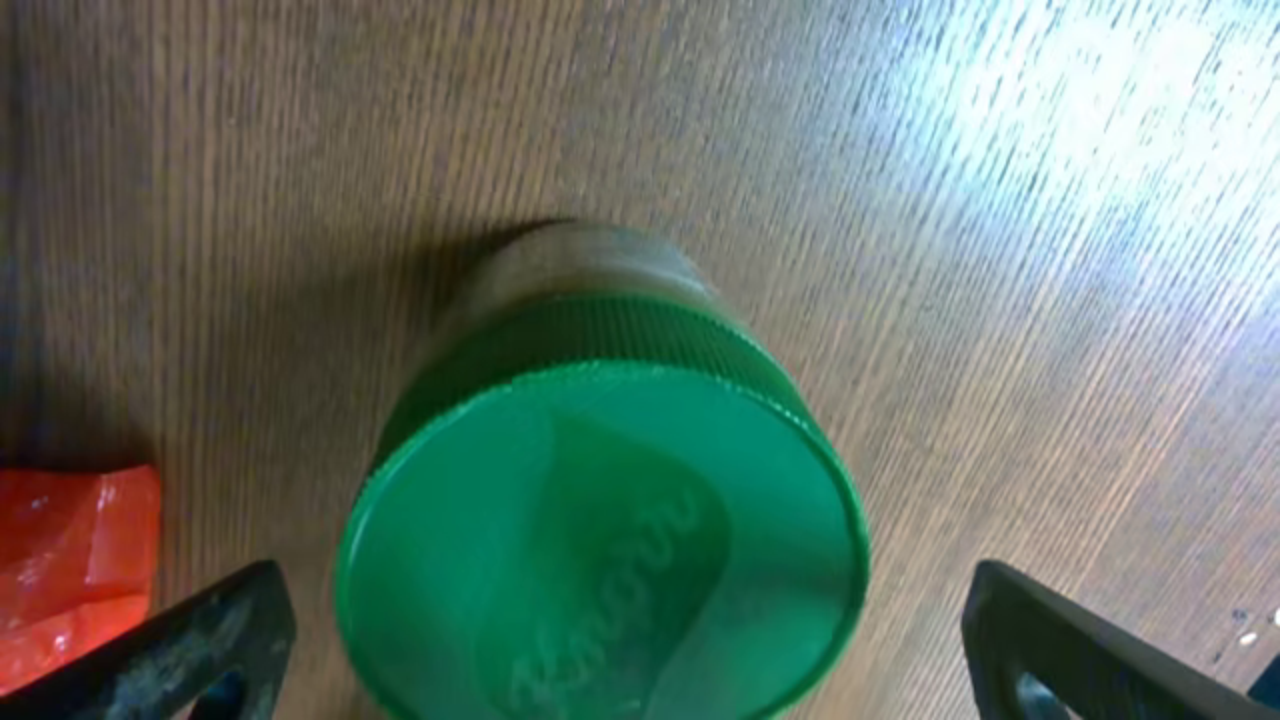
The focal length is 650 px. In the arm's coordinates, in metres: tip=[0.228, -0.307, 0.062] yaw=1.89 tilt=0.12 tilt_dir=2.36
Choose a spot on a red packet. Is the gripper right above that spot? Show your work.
Red packet: pixel (77, 519)
Where the gripper would land: (633, 596)
Error right in the image: about -0.119 m
Error up in the image: about -0.018 m (measured parallel to the ground, though from here the point appears above the landing spot)
Image right, in the arm's axes = (cos(yaw), sin(yaw)) = (cos(1.89), sin(1.89)) = (-0.314, 0.949)
Image up, in the arm's axes = (-sin(yaw), cos(yaw)) = (-0.949, -0.314)
Move = error right * image right + error up * image up = -0.119 * (-0.314, 0.949) + (-0.018) * (-0.949, -0.314) = (0.054, -0.107) m
New position = tip + move = (0.228, -0.307) + (0.054, -0.107) = (0.282, -0.414) m
Length of the move = sqrt(0.054^2 + (-0.107)^2) = 0.120 m
Lined up (within 0.02 m)? 0.120 >= 0.02, so no
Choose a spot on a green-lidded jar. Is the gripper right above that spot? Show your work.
Green-lidded jar: pixel (607, 553)
Where the gripper would land: (633, 596)
Error right in the image: about -0.005 m
Error up in the image: about 0.017 m
Image right, in the arm's axes = (cos(yaw), sin(yaw)) = (cos(1.89), sin(1.89)) = (-0.314, 0.949)
Image up, in the arm's axes = (-sin(yaw), cos(yaw)) = (-0.949, -0.314)
Move = error right * image right + error up * image up = -0.005 * (-0.314, 0.949) + 0.017 * (-0.949, -0.314) = (-0.015, -0.010) m
New position = tip + move = (0.228, -0.307) + (-0.015, -0.010) = (0.213, -0.317) m
Length of the move = sqrt((-0.015)^2 + (-0.010)^2) = 0.018 m
Lined up (within 0.02 m)? 0.018 < 0.02, so yes
